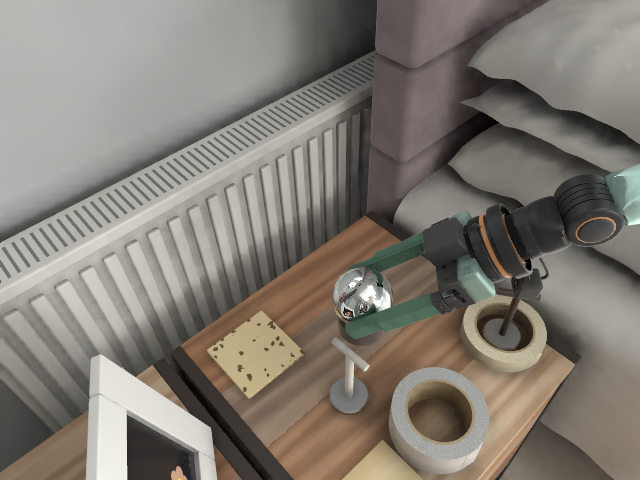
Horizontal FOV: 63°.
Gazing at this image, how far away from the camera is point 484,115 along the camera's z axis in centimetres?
94.2

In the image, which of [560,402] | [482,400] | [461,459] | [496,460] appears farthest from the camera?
[560,402]

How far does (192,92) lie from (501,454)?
666 mm

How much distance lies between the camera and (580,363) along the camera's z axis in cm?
77.5

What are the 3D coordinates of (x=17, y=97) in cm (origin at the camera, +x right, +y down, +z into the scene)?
(-35.6, -16.8, 61.9)

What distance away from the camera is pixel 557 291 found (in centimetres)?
75.1

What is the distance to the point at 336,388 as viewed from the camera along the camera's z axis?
2.280 feet

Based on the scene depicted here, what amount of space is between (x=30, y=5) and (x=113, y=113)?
0.17 meters

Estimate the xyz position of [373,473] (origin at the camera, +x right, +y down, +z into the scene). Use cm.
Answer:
(6.4, 27.8, 62.6)

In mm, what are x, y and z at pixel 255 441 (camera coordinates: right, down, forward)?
(-81, 252, 658)

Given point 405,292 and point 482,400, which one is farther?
point 405,292

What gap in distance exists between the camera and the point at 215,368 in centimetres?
72.9

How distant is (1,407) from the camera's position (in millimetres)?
862

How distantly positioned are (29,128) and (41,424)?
576mm

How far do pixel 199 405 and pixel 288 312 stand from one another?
18.3cm

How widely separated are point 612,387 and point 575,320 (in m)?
0.12

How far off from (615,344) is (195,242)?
61.8 cm

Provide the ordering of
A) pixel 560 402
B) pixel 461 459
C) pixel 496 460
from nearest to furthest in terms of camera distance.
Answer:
pixel 461 459, pixel 496 460, pixel 560 402

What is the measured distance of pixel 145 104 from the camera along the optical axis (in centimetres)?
74.1

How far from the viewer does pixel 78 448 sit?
0.66 m

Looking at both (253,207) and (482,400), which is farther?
(253,207)

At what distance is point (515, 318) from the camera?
763 millimetres

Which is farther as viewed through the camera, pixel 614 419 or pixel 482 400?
pixel 614 419
